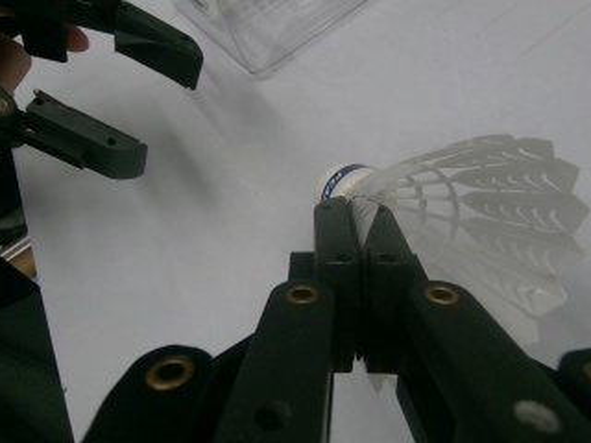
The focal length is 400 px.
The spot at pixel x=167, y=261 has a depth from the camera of eight inches.
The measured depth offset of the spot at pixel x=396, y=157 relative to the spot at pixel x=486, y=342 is five inches.
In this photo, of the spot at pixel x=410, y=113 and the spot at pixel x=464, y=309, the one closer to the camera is the spot at pixel x=464, y=309.
